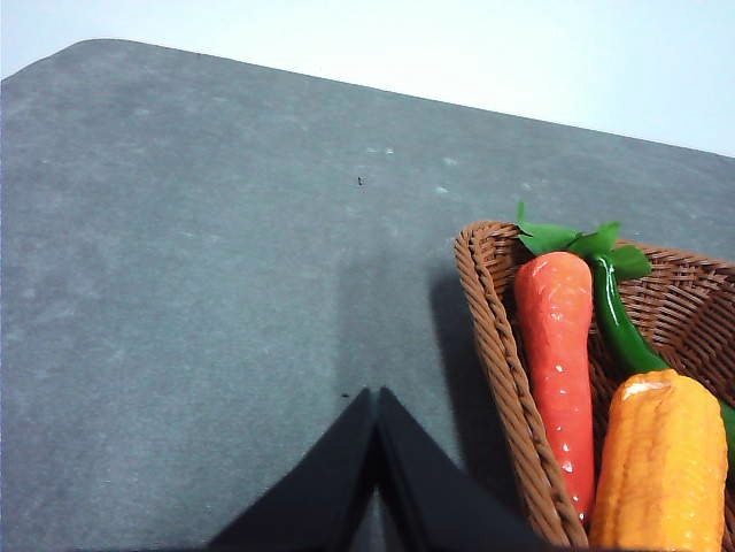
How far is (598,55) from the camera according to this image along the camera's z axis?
688 mm

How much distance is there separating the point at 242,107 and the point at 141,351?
366mm

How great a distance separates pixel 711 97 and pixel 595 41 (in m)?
0.193

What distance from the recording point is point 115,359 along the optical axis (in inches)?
10.32

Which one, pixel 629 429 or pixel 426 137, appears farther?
pixel 426 137

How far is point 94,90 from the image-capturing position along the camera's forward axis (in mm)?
521

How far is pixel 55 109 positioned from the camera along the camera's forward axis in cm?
46.9

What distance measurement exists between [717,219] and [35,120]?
67.8cm

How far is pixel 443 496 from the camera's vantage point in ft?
0.260

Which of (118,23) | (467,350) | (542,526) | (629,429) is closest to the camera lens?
(542,526)

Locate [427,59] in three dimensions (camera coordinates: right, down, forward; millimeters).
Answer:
(60, -283, 687)

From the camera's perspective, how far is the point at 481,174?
0.548 meters

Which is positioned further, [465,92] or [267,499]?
[465,92]

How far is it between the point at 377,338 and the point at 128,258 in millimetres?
163

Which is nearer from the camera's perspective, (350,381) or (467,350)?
(350,381)

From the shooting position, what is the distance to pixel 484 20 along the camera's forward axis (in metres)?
0.660

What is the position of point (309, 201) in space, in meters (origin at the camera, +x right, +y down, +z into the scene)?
(-0.060, -0.060, 0.430)

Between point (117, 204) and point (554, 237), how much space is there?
29.6cm

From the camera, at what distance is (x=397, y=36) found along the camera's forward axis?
67.1 cm

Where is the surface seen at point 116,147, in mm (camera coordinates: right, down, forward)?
(-221, -106, 436)

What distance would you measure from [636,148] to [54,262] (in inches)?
27.77

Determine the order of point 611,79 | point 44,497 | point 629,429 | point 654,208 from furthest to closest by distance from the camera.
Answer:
point 611,79, point 654,208, point 629,429, point 44,497

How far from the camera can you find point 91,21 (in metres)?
0.652
